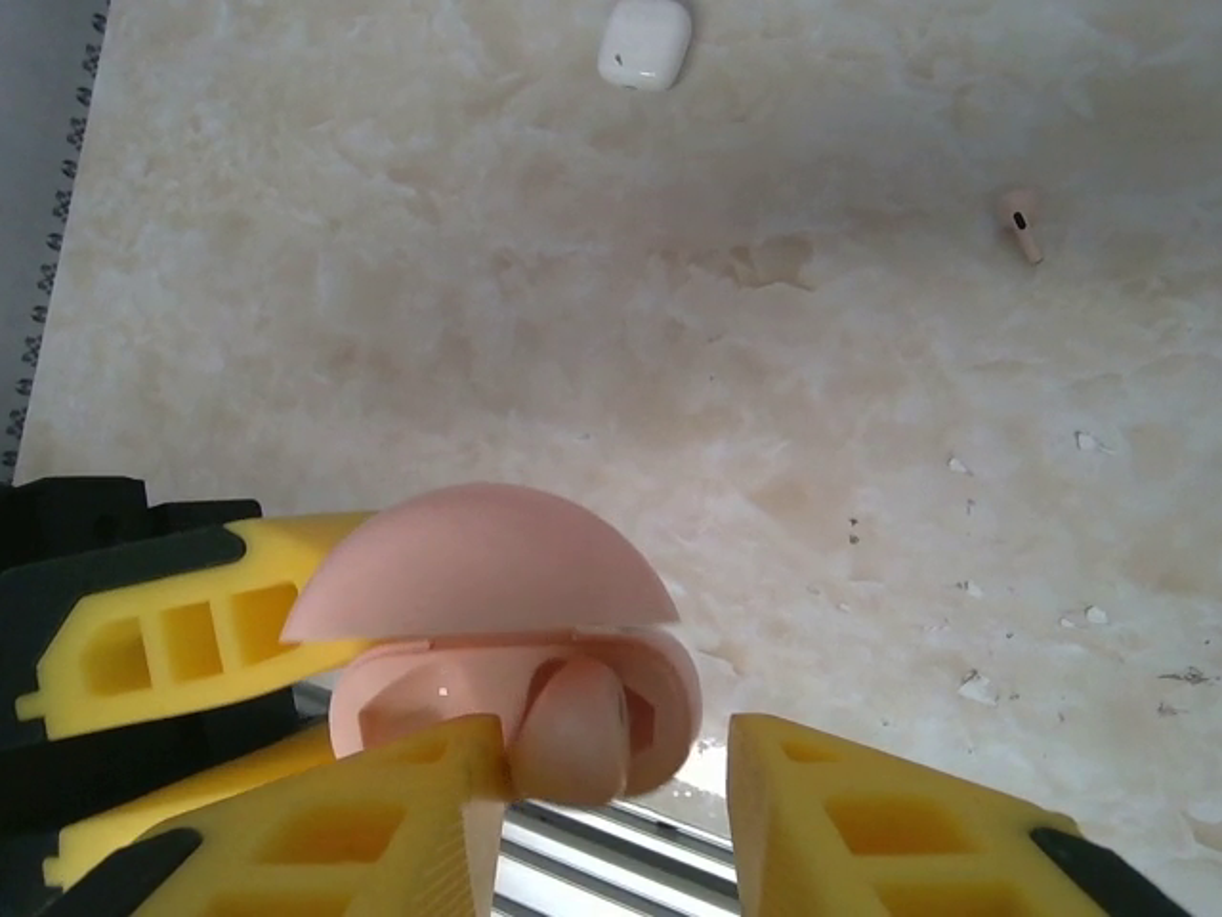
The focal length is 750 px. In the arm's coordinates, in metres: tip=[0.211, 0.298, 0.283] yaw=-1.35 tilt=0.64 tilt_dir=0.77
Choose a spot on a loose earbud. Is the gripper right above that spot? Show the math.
Loose earbud: at (1022, 224)
Where the gripper would land: (616, 750)
Error right in the image ≈ 0.089 m
Error up in the image ≈ 0.157 m
Image right, in the arm's axes = (cos(yaw), sin(yaw)) = (cos(-1.35), sin(-1.35)) = (0.219, -0.976)
Image up, in the arm's axes = (-sin(yaw), cos(yaw)) = (0.976, 0.219)
Move = error right × image right + error up × image up = 0.089 × (0.219, -0.976) + 0.157 × (0.976, 0.219) = (0.173, -0.052) m
Goal = tip + move = (0.211, 0.298) + (0.173, -0.052) = (0.384, 0.246) m
Length of the move = √(0.173² + (-0.052)²) = 0.181 m
Lined up (within 0.02 m)? 0.181 ≥ 0.02, so no
